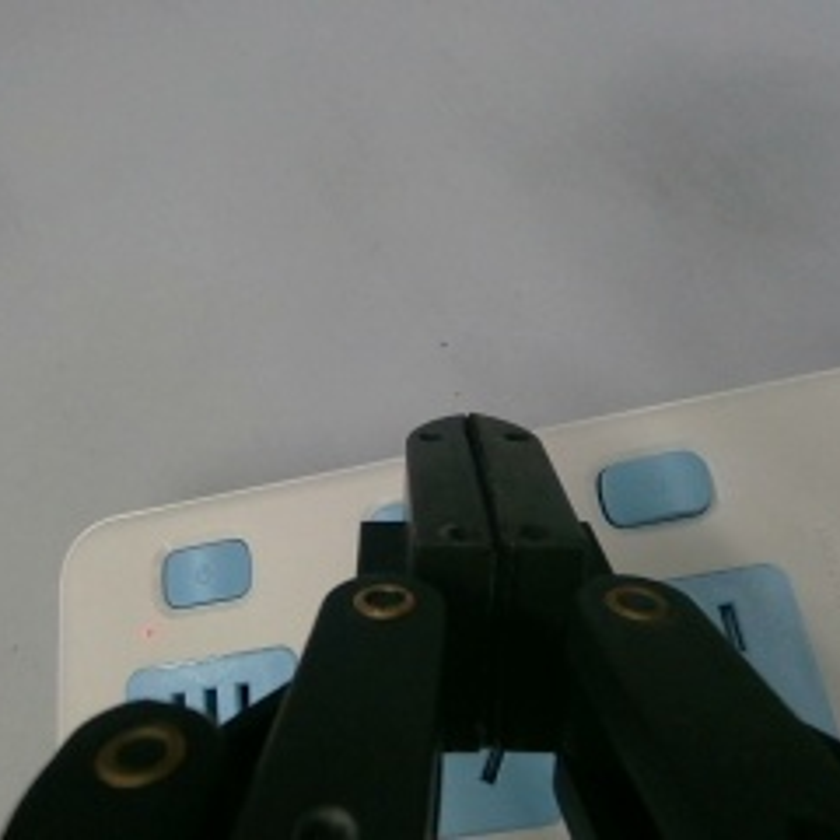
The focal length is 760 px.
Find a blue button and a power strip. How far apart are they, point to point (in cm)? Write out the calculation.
Blue button: pixel (659, 484), depth ~ 13.1 cm
Power strip: pixel (782, 495), depth ~ 12.8 cm
Gap across the image ~ 1.9 cm
Depth gap = 13.1 - 12.8 = 0.3 cm
Straight-line distance = sqrt(gap across the image**2 + depth gap**2) = sqrt(1.9**2 + 0.3**2) = 1.9 cm
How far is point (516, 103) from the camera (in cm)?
20.1
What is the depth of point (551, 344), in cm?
17.6
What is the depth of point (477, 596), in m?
0.076
